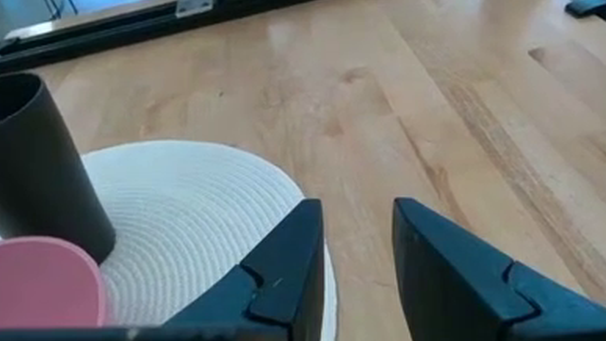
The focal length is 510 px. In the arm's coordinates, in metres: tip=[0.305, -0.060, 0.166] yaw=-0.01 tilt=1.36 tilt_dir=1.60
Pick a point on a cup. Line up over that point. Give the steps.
Cup: at (11, 169)
Where the gripper would land: below the image
Offset right in the image ≈ -0.198 m
Offset up in the image ≈ 0.152 m
Image right, in the arm's axes = (cos(yaw), sin(yaw)) = (cos(-0.01), sin(-0.01)) = (1.000, -0.010)
Image up, in the arm's axes = (-sin(yaw), cos(yaw)) = (0.010, 1.000)
Move = offset right × image right + offset up × image up = -0.198 × (1.000, -0.010) + 0.152 × (0.010, 1.000) = (-0.196, 0.154) m
Target = tip + move = (0.305, -0.060) + (-0.196, 0.154) = (0.109, 0.094) m
Length of the move = √((-0.196)² + 0.154²) = 0.249 m
Lined up already (within 0.02 m)? 0.249 ≥ 0.02, so no
